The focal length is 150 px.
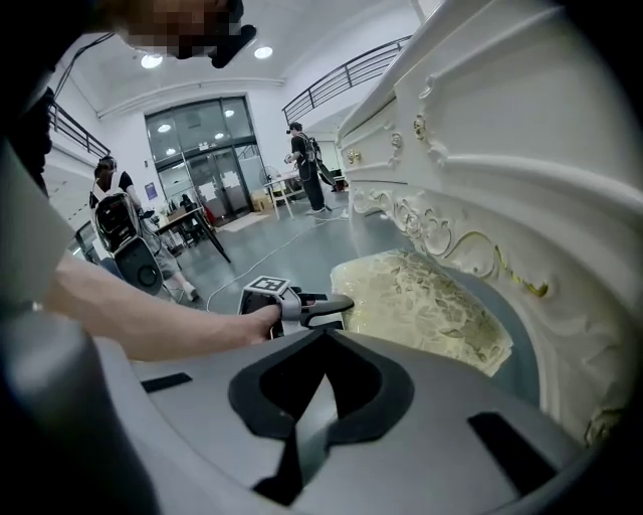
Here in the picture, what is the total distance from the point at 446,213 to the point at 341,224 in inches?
73.43

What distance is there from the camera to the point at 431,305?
0.734ft

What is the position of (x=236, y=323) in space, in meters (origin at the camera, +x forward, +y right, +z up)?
(0.172, -0.115, -0.086)

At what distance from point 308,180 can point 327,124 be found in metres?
3.861

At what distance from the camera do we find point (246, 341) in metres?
0.169

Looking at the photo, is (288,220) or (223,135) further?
(223,135)

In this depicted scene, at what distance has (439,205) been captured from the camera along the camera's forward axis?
0.430ft

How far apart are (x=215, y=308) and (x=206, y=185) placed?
481.4cm

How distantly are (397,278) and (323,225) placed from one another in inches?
73.08

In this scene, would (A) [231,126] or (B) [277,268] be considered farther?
(A) [231,126]

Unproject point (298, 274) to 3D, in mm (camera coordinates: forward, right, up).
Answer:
(1204, -213, -140)

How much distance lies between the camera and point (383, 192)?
0.261 metres

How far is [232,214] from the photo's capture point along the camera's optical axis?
4647 mm

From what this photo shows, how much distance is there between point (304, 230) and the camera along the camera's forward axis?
6.791 feet

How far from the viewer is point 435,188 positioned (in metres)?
0.115

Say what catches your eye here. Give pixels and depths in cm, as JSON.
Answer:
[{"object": "cushion", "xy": [423, 301], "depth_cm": 23.6}]

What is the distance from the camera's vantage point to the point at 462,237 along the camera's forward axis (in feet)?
0.352

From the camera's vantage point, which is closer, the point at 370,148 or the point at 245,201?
the point at 370,148
